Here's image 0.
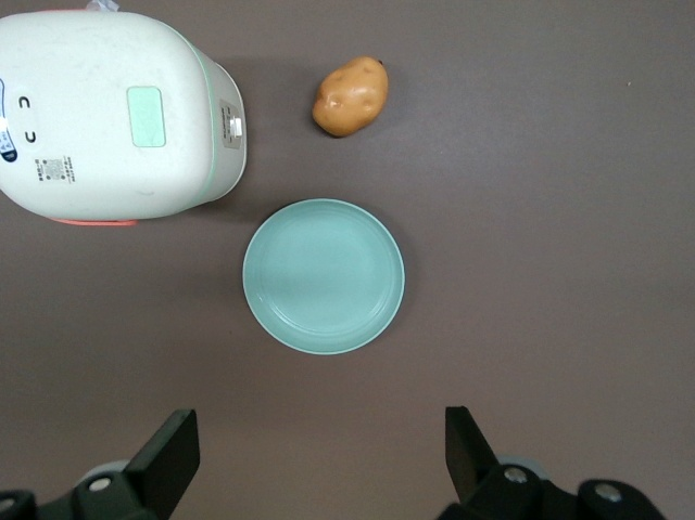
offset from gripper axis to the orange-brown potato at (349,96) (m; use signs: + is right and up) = 0.006, 0.186
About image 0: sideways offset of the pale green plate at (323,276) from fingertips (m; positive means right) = -0.028
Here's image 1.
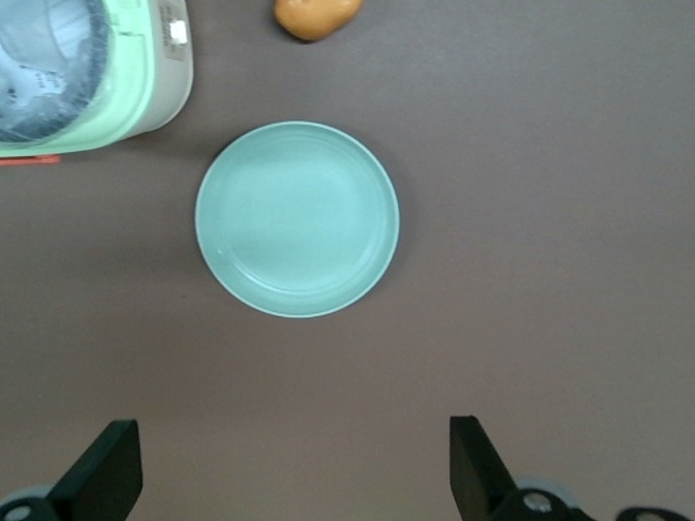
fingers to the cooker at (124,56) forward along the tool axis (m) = 0.190
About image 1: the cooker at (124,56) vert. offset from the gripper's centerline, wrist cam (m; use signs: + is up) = 0.141
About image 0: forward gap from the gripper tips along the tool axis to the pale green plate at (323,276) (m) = 0.371
